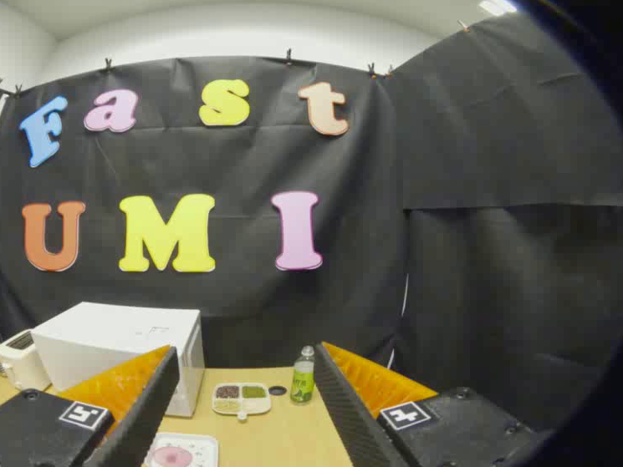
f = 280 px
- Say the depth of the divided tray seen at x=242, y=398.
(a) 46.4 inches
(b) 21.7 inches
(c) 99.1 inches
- b
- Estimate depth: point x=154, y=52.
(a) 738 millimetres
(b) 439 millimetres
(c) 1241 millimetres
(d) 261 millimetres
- a
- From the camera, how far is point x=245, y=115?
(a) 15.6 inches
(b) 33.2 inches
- b
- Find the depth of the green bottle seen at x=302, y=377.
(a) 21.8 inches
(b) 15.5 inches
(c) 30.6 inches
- a
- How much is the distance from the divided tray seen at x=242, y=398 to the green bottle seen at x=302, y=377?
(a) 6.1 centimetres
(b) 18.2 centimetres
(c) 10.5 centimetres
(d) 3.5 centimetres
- b
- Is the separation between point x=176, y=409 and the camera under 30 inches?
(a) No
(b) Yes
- b
